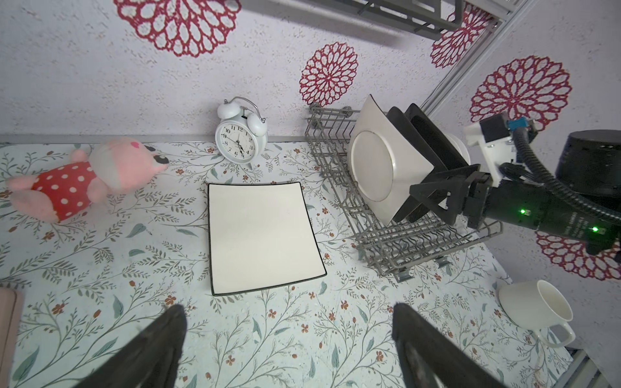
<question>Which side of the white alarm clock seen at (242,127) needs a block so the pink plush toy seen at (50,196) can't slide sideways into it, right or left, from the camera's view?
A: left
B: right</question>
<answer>A</answer>
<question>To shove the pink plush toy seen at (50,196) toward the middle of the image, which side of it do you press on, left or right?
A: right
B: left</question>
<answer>B</answer>
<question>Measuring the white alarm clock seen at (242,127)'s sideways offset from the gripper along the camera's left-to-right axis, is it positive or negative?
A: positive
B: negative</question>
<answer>B</answer>
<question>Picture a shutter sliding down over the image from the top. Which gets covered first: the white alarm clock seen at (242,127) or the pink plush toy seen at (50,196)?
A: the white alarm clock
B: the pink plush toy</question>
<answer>A</answer>
